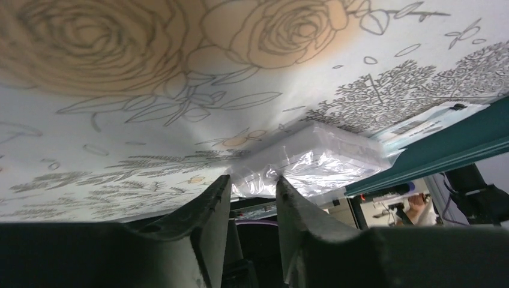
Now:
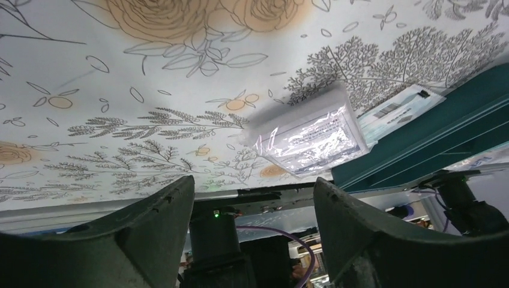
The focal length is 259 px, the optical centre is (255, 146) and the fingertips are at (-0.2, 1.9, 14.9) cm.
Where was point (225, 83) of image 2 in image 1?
[221, 125]
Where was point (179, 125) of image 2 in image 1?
[163, 166]
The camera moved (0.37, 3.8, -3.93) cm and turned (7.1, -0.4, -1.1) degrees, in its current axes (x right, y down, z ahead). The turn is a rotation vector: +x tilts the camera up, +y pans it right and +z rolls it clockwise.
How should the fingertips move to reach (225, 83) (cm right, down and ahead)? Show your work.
Match in image 1: (221, 125)
Lens distortion: small
With the camera's turn undone = (221, 125) rotated by (-7.1, 0.4, 1.1) degrees = (223, 157)
Shift in y = 157 - 83 = 74 px
Pixels from centre = 157 - 146 = 11 px
Depth = (focal length × move down - pixels from centre × move ahead) / shift = (259 × 3.8 - 11 × (-3.93)) / 74 = (984.2 - (-43.23)) / 74 = 1027.43 / 74 = 13.9 cm
Right of the camera = (x - centre x) × depth / focal length = (225 - 255) × 13.9 / 259 = -1.6 cm
Down from the camera = (y - centre y) × depth / focal length = (83 - 146) × 13.9 / 259 = -3.4 cm
From the fingertips = (right, down, depth) - fingertips = (-1.6, -3.4, 13.9) - (-0.2, 1.9, 14.9) = (-1.4, -5.3, -1.0) cm
Between the fingers? no
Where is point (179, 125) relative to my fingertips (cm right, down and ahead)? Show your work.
Match in image 1: (163, 166)
Lens distortion: small
With the camera's turn undone = (163, 166) rotated by (-7.1, 0.4, 1.1) degrees = (163, 197)
Shift in y = 197 - 125 = 72 px
Pixels from centre = 197 - 146 = 51 px
Depth = (focal length × move down - pixels from centre × move ahead) / shift = (259 × 3.8 - 51 × (-3.93)) / 72 = (984.2 - (-200.43)) / 72 = 1184.63 / 72 = 16.5 cm
Right of the camera = (x - centre x) × depth / focal length = (179 - 255) × 16.5 / 259 = -4.8 cm
Down from the camera = (y - centre y) × depth / focal length = (125 - 146) × 16.5 / 259 = -1.3 cm
From the fingertips = (right, down, depth) - fingertips = (-4.8, -1.3, 16.5) - (-0.2, 1.9, 14.9) = (-4.6, -3.2, 1.6) cm
Between the fingers? no
